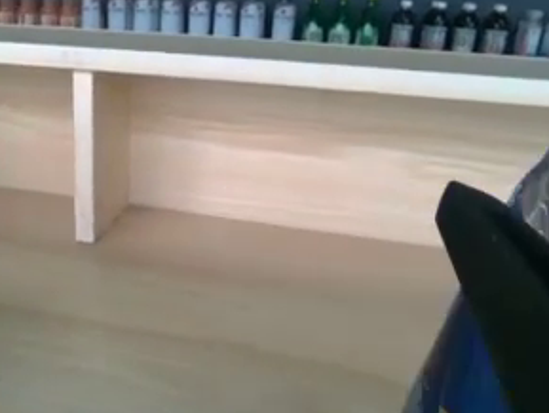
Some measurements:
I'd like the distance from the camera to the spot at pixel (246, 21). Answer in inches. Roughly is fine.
68 in

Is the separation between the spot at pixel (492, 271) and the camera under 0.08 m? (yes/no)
no

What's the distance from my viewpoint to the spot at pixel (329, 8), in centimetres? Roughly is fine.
169 cm

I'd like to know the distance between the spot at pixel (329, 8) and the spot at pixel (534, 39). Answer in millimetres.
490 mm

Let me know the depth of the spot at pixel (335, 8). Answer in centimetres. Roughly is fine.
169 cm

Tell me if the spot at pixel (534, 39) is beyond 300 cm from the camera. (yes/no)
no

